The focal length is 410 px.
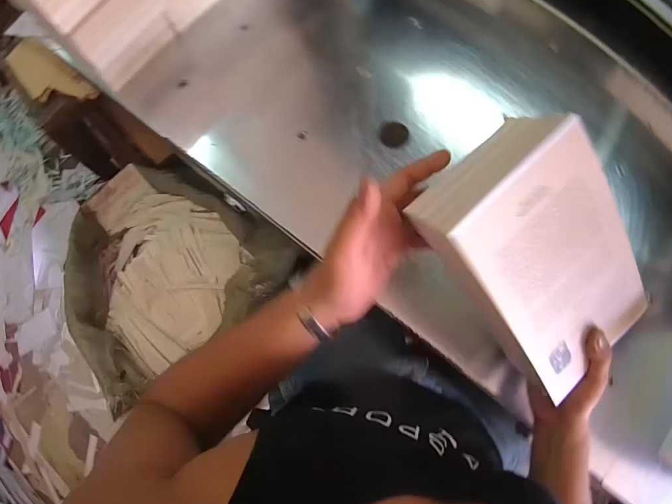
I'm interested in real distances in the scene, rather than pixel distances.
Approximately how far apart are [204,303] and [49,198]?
1.03 metres

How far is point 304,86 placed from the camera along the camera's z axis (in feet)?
2.77

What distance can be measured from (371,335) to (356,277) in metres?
0.26

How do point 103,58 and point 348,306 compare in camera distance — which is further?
point 103,58

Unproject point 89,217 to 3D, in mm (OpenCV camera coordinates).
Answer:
(-536, -79, 771)

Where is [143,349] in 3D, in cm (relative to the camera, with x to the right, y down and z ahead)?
(-36.4, 18.3, 69.7)

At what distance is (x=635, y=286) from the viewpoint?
0.30 m

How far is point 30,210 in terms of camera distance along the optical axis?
1234 millimetres

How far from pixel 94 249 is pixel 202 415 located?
607 millimetres

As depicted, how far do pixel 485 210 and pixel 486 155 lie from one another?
0.09 metres

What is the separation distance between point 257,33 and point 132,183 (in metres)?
0.44

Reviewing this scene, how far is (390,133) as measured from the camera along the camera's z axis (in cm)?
50.8

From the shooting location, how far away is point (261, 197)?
0.92 metres

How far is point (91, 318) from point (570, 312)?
2.467ft

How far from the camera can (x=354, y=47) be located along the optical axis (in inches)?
31.15

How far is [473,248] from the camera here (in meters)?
0.26

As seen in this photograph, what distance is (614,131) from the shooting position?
502mm

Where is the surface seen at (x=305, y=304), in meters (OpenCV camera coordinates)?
(-0.024, 0.043, 0.330)

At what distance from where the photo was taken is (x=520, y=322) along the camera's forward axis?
0.29 metres
